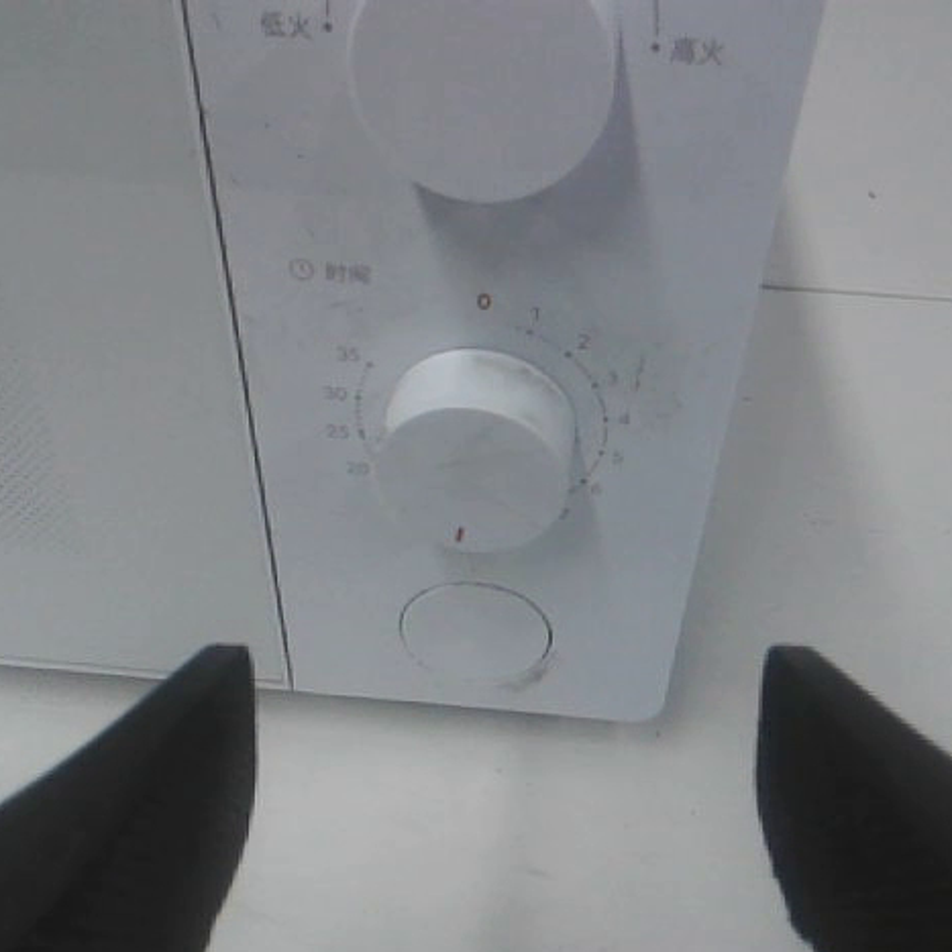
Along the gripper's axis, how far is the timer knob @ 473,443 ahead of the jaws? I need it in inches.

2.7 inches

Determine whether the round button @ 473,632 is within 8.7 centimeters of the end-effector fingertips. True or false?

false

